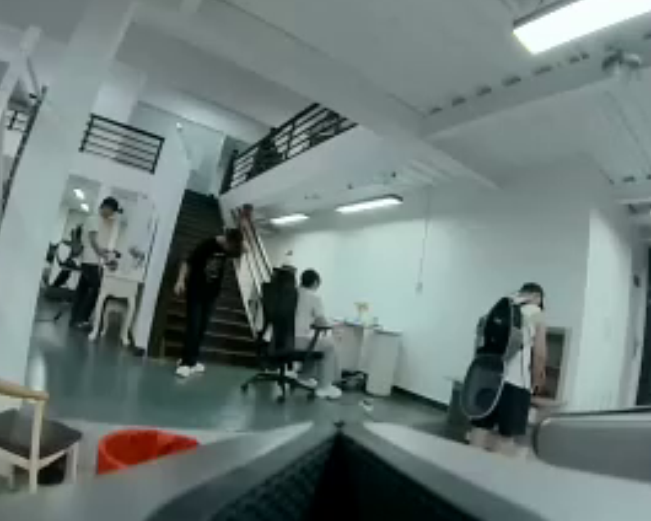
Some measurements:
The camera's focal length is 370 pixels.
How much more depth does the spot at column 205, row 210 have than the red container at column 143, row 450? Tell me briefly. 4.11 metres farther.
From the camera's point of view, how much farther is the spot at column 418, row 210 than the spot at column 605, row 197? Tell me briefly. by 1.27 metres
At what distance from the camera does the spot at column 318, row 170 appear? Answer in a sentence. I'd estimate 3.99 metres.
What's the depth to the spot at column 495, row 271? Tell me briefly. Roughly 3.26 metres.
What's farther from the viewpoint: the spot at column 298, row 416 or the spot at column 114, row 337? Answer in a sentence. It's the spot at column 114, row 337.
